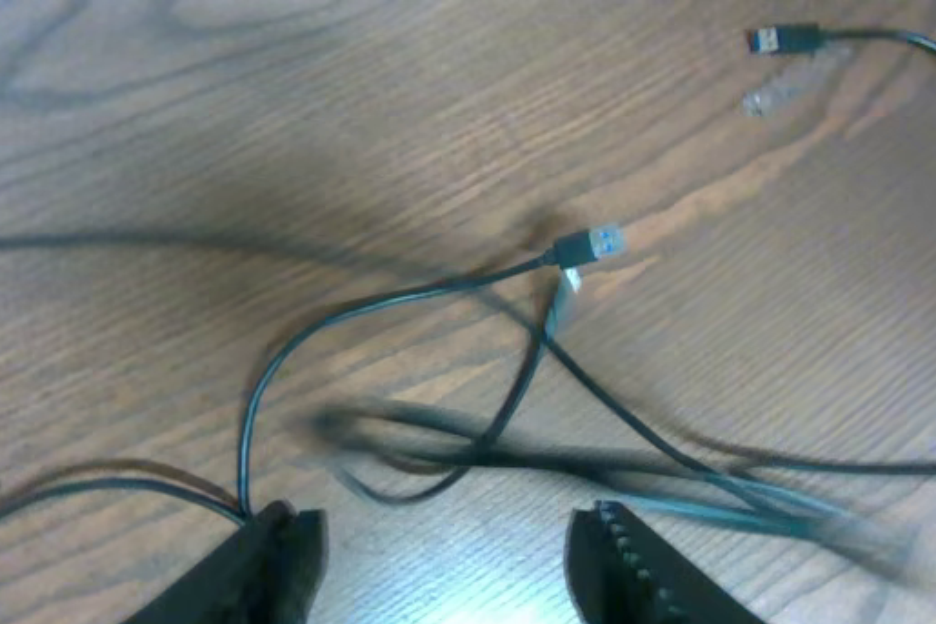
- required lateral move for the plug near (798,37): Right.
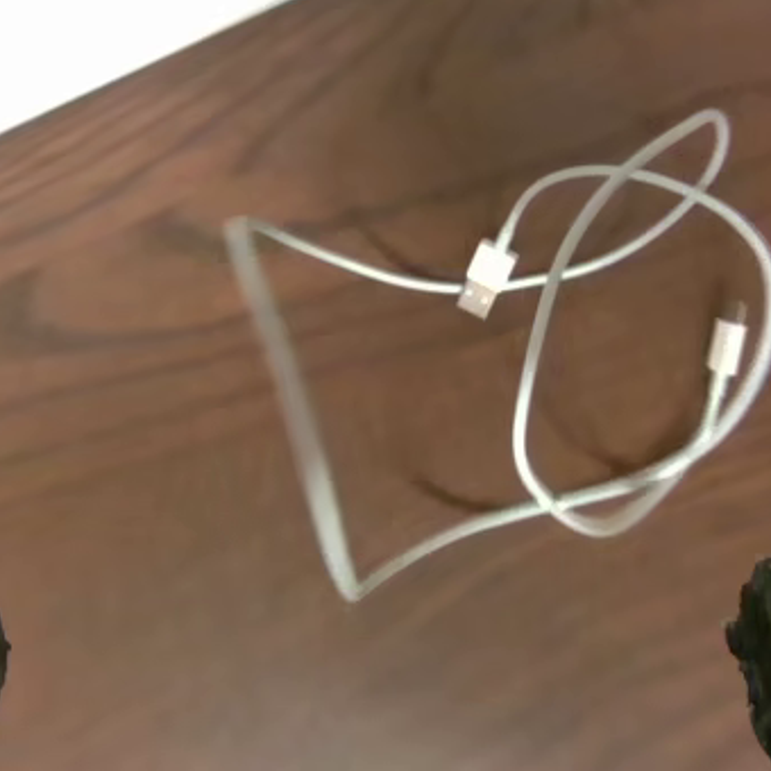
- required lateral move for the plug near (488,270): Right.
